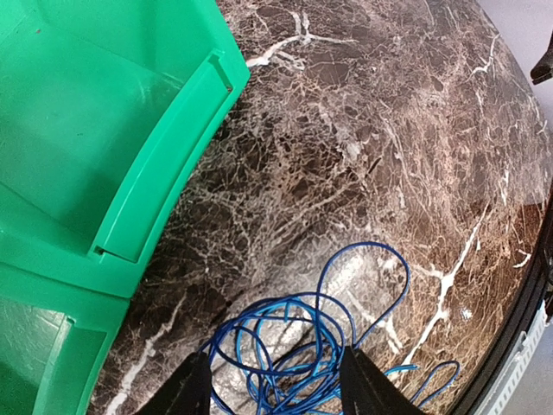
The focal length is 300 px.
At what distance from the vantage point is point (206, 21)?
0.10 metres

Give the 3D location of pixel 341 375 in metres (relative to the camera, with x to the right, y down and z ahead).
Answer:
(0.024, 0.054, 0.084)

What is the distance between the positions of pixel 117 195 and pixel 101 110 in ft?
0.24

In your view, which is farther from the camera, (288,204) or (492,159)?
(492,159)

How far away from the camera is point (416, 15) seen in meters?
0.24

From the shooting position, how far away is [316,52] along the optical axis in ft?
0.62

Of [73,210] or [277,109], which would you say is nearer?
[73,210]

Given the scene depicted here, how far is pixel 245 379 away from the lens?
149 mm

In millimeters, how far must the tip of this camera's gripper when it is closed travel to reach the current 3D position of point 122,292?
65

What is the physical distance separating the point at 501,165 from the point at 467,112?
7.4 cm

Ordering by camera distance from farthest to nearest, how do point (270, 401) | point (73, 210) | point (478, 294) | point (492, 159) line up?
point (492, 159) → point (478, 294) → point (270, 401) → point (73, 210)

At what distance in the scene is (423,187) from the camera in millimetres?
205

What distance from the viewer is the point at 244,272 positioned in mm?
157

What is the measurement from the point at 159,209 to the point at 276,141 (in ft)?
0.28

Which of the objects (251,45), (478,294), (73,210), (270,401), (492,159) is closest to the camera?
(73,210)

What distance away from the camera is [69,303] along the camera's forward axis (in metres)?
0.08

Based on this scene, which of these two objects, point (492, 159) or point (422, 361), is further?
point (492, 159)

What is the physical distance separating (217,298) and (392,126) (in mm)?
169

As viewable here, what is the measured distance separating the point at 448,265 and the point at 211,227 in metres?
0.19

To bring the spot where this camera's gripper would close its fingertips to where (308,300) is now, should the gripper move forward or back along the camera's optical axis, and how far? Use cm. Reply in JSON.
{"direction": "forward", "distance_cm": 7.4}

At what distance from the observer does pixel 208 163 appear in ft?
0.52

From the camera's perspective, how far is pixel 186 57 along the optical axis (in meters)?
0.13

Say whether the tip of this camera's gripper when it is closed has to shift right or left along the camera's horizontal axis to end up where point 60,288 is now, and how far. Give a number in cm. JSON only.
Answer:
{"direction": "left", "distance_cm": 7.1}

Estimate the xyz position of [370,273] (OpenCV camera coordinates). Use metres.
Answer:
(0.065, 0.042, 0.182)

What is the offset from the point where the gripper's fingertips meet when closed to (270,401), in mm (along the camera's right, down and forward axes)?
(-2, 59, 57)

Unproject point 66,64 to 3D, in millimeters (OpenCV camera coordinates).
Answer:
(-121, -86, 133)

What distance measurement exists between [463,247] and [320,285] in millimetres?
143
